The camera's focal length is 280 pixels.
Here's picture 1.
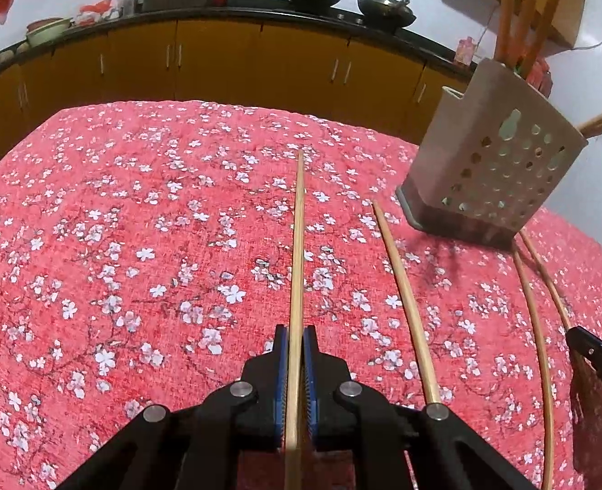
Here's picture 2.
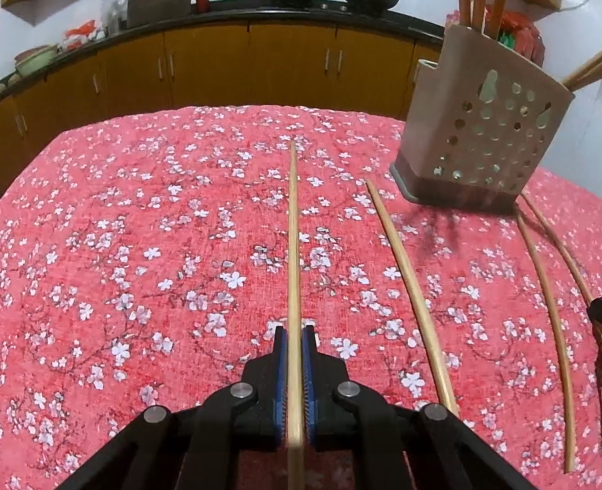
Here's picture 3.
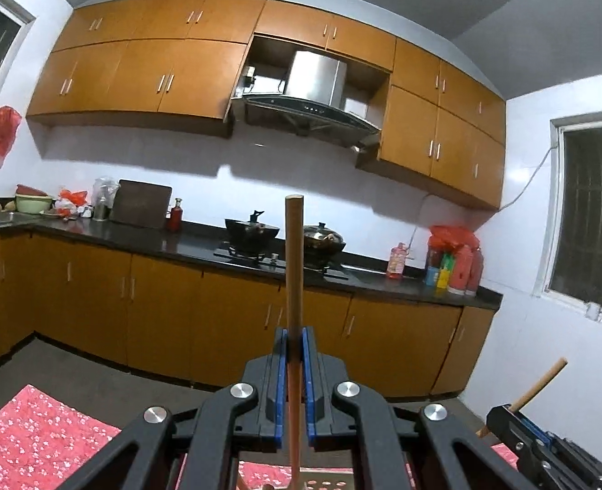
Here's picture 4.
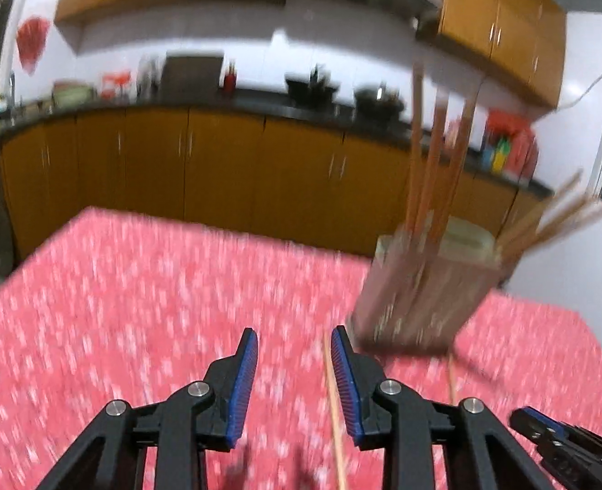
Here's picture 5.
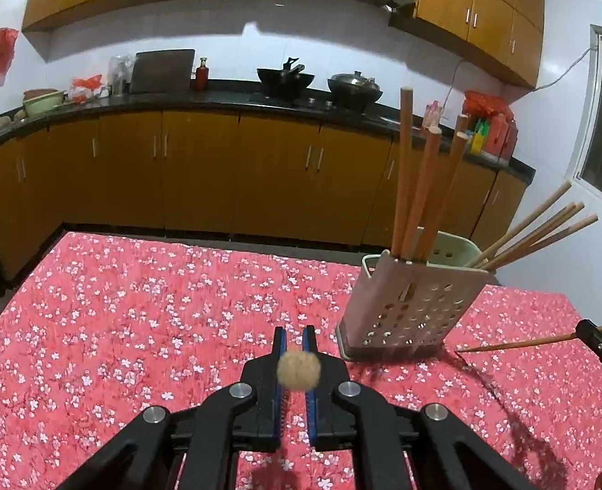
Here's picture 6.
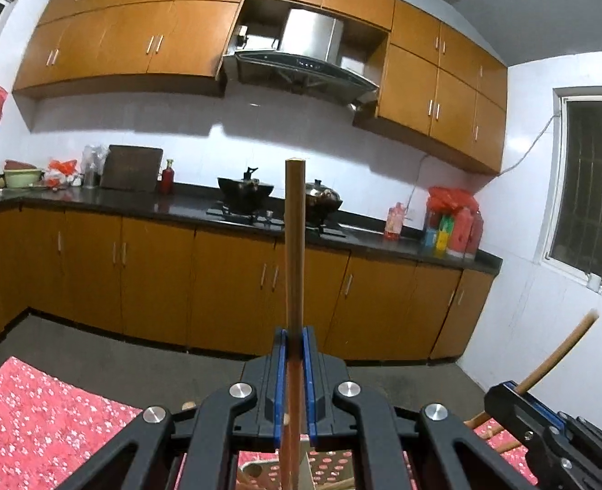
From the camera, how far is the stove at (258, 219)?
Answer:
1414 millimetres
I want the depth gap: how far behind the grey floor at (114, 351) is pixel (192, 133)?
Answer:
445 millimetres
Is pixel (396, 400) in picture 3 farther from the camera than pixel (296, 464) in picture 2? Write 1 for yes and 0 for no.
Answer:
1
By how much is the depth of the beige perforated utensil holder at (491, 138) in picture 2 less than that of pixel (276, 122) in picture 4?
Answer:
1062 millimetres
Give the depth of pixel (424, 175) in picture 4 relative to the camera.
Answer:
172 millimetres
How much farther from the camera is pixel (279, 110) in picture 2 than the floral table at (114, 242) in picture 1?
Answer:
169 millimetres
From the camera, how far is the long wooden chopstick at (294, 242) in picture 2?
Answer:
162 millimetres
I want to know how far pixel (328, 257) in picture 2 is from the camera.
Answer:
164 millimetres
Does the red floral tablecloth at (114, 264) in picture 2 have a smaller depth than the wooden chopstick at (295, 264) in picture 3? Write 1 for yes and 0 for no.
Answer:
0
